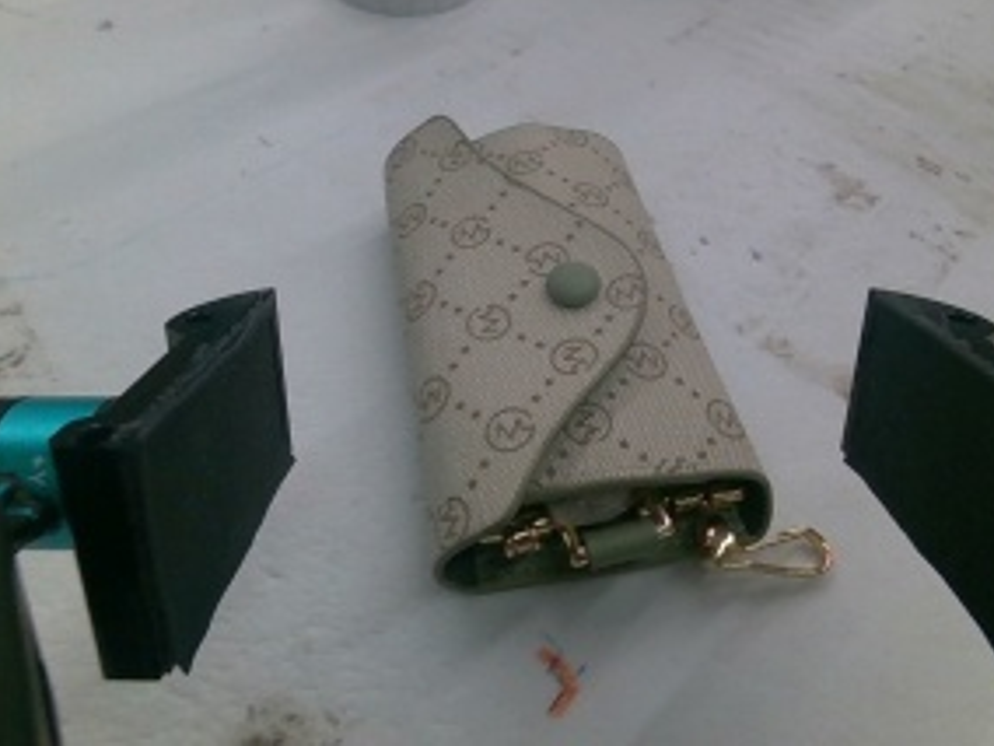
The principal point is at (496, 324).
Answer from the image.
In the camera's frame, with x right, y up, z backward, what is the (x, y, z) position of the small orange scrap in mm? -> (10, -58, -128)
The camera defines the axes x right, y up, z backward. What's the position of the beige patterned key pouch relative to it in mm? -> (15, -23, -127)
